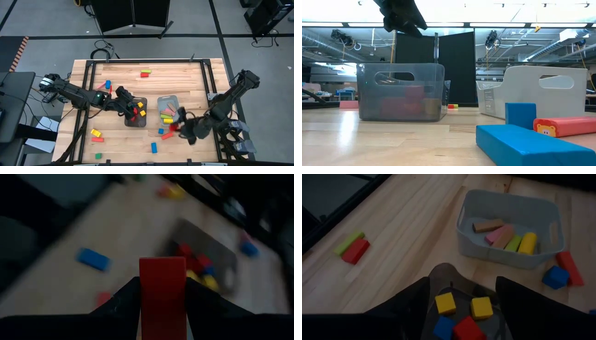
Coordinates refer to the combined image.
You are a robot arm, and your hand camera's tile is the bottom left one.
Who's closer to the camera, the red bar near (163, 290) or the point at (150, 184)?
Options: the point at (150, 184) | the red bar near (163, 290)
the red bar near (163, 290)
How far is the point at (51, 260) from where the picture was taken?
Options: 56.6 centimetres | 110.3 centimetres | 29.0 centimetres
29.0 centimetres
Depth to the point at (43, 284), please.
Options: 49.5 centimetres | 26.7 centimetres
26.7 centimetres
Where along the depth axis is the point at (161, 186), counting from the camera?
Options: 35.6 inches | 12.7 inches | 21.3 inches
21.3 inches
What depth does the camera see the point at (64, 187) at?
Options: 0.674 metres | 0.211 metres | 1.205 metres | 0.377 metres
0.377 metres
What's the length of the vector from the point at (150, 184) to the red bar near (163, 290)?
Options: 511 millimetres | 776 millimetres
511 millimetres
